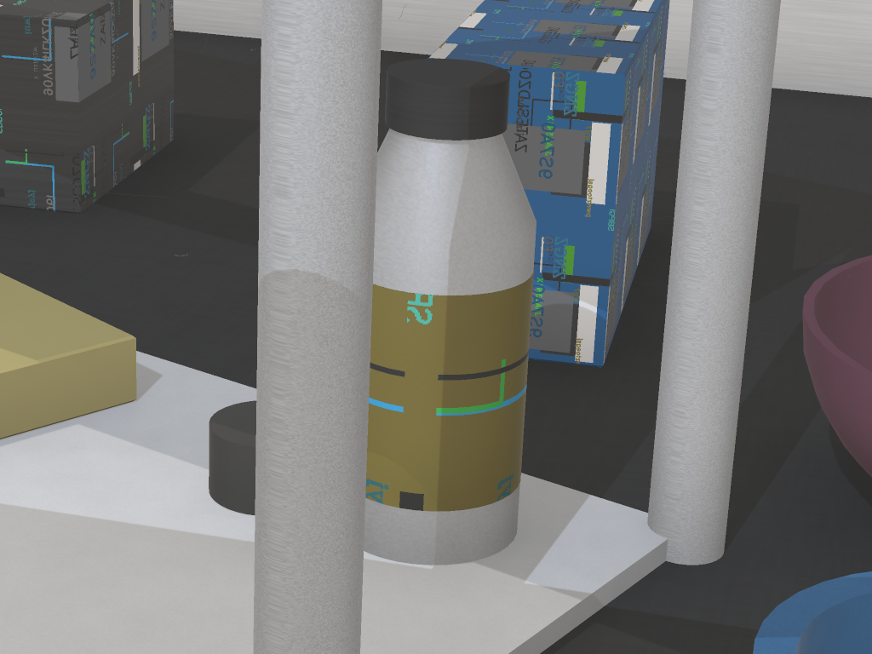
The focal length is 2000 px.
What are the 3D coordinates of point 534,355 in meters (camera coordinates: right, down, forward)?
(0.032, 0.009, 0.660)

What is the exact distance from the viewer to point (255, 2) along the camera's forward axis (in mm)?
1104

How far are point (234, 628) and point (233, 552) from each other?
0.131 feet

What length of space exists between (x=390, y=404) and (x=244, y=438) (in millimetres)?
52

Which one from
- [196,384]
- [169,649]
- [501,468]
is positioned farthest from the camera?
[196,384]

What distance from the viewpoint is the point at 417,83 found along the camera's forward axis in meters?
0.473

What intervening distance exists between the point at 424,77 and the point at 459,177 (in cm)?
2.6

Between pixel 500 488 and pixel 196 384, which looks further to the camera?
pixel 196 384

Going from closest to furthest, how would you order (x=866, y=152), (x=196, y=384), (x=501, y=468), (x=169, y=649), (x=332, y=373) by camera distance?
(x=332, y=373) < (x=169, y=649) < (x=501, y=468) < (x=196, y=384) < (x=866, y=152)

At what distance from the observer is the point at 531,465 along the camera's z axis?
581mm

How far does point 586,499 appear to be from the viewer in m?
0.546

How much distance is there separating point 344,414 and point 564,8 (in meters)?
0.381

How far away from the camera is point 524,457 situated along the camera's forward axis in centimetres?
58.6

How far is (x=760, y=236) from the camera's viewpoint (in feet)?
2.632

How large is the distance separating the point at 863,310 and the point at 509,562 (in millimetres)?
153

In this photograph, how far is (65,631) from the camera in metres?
0.465

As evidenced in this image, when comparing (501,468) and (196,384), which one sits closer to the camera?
(501,468)

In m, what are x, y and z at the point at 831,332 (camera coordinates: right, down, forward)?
(0.114, 0.002, 0.578)

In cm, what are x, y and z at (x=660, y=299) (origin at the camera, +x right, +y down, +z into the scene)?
(8.1, -1.0, 72.4)

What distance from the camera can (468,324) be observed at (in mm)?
483

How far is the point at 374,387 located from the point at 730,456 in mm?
97

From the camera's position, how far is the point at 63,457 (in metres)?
0.556
